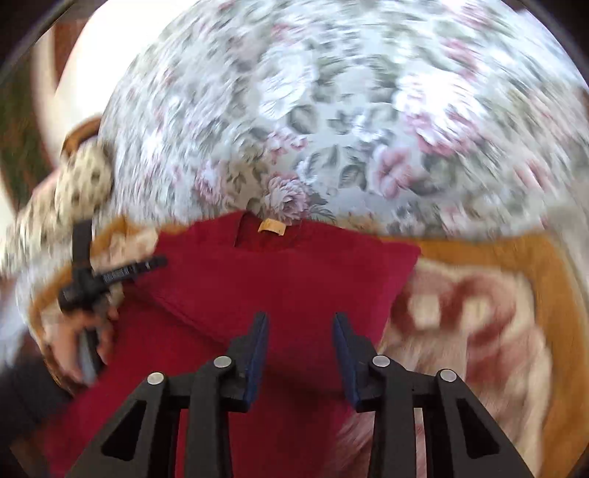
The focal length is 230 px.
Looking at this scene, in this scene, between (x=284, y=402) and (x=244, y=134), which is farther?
(x=244, y=134)

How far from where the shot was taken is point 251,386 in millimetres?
72

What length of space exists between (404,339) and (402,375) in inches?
4.45

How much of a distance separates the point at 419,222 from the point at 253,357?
259 millimetres

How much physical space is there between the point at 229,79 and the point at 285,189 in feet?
0.78

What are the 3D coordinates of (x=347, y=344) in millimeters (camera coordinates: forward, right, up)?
(88, 21, -35)

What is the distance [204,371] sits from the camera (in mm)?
71

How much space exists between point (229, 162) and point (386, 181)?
0.25 metres

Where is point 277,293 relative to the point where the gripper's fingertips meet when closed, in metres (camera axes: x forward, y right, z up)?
(0.058, -0.017, 0.009)

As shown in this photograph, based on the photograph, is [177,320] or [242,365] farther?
[177,320]

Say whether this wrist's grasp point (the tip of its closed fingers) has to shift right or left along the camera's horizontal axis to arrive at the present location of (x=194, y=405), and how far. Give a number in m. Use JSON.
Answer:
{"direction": "left", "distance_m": 0.032}

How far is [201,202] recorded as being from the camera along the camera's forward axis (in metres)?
0.40

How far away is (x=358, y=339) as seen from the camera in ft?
0.30

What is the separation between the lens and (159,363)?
0.18 m

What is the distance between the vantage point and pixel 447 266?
0.21 metres

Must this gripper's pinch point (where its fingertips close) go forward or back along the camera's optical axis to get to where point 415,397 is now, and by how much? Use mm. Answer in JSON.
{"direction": "back", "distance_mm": 69}

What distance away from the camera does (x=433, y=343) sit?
5.92 inches

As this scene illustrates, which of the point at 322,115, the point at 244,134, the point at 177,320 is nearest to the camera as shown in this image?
the point at 177,320

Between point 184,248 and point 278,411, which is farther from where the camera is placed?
point 184,248

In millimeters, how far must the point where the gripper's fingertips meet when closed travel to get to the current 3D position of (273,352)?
38

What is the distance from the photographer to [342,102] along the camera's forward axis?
0.788 feet

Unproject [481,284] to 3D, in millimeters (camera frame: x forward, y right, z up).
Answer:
(169, 184, -24)

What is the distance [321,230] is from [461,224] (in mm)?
187

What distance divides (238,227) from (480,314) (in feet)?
1.12

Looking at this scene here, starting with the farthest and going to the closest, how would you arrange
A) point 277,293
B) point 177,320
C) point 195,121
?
point 195,121, point 177,320, point 277,293

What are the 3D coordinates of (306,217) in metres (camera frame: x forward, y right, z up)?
(0.326, 0.015, 0.063)

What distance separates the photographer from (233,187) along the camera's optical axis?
353 mm
